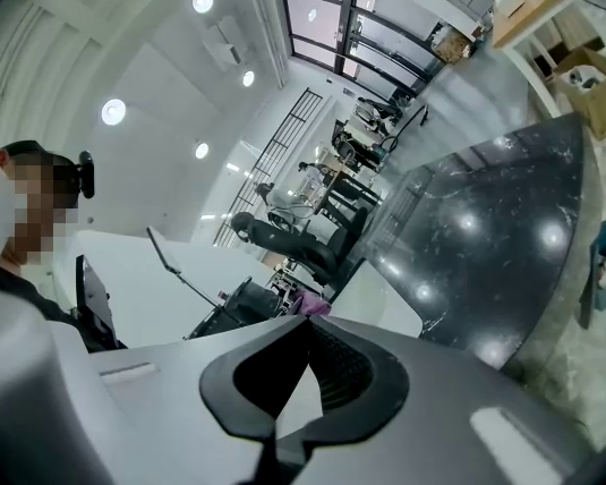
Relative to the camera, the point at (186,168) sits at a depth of 455 cm.
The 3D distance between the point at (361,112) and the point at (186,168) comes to 583 cm.
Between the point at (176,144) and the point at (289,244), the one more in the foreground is the point at (289,244).
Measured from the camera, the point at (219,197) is 592 cm away.
